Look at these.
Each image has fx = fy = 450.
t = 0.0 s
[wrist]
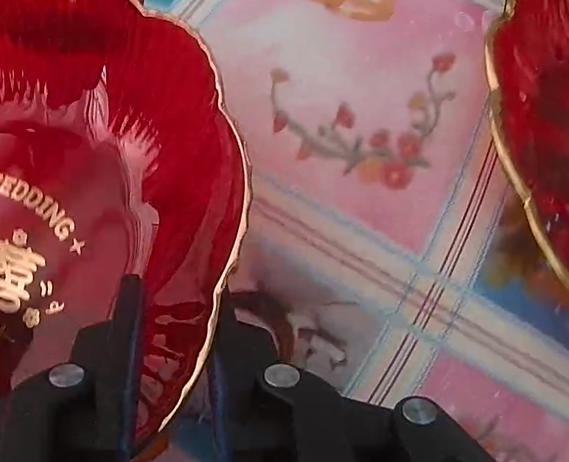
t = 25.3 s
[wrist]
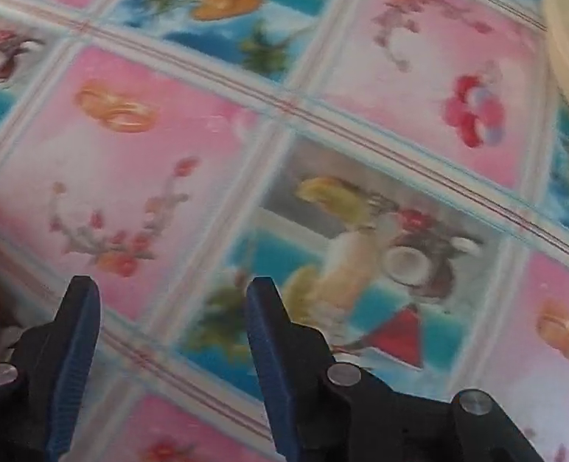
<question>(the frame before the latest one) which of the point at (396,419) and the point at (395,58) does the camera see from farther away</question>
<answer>The point at (395,58)</answer>
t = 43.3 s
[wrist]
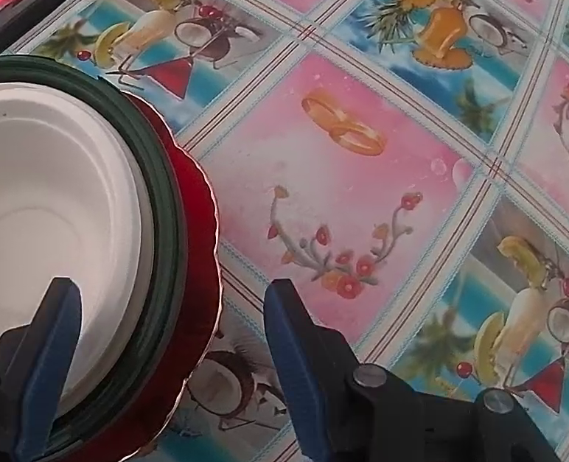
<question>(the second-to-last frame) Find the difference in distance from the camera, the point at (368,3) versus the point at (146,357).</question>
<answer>5 centimeters</answer>
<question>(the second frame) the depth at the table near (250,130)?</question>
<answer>23 centimeters</answer>
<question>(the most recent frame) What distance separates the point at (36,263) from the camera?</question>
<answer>17 centimeters</answer>
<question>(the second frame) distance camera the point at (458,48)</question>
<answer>25 centimeters</answer>
